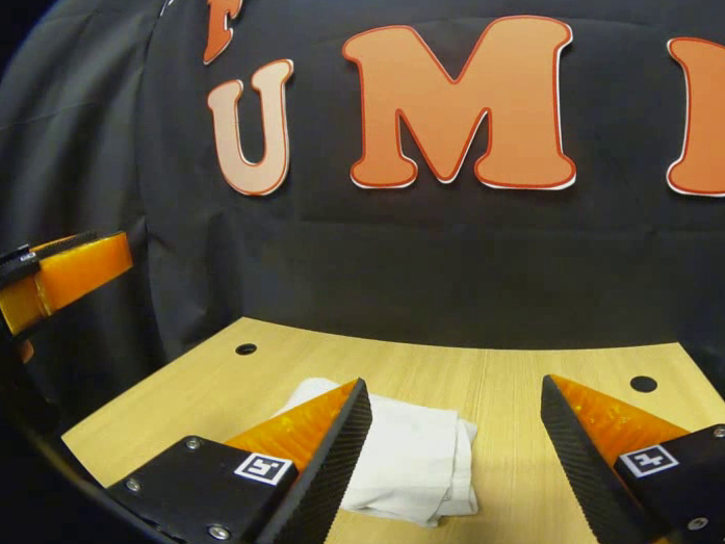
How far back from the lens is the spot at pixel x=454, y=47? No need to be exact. Approx. 14 inches.
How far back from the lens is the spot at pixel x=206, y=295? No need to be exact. Approx. 37 inches.
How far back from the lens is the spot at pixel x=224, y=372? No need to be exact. Approx. 26 inches.
